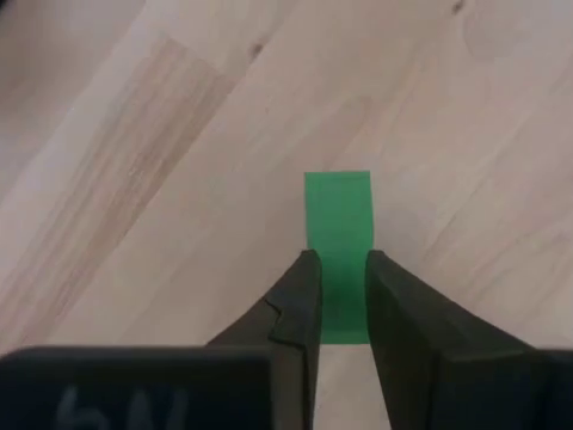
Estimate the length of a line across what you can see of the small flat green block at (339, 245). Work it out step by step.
Actual size ≈ 4.9 cm
Opposite edges: (337, 172), (342, 344)
Size in pixels = √((342 - 337)² + (344 - 172)²) = 172 px
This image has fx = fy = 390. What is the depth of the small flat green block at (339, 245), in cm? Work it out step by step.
Depth = focal length × actual size / size in pixels = 390 × 4.9 / 172 = 11.1 cm
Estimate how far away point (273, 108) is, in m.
0.144
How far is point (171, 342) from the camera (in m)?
0.143
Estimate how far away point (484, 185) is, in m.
0.141
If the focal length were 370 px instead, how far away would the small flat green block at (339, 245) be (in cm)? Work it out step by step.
Depth = focal length × actual size / size in pixels = 370 × 4.9 / 172 = 10.5 cm
